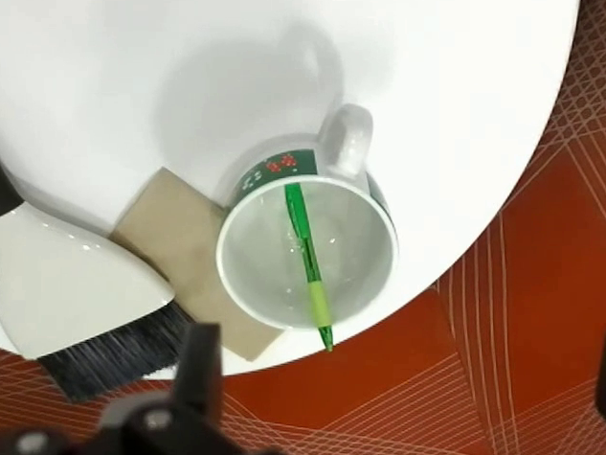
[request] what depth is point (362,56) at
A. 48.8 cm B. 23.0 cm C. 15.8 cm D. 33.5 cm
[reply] A. 48.8 cm
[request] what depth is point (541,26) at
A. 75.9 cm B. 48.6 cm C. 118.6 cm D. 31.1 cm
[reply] B. 48.6 cm
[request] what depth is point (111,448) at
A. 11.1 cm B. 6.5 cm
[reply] A. 11.1 cm
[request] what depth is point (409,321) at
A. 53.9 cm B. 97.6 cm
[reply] B. 97.6 cm
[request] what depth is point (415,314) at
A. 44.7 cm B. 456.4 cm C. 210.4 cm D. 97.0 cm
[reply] D. 97.0 cm
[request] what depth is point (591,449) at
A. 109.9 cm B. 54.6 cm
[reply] A. 109.9 cm
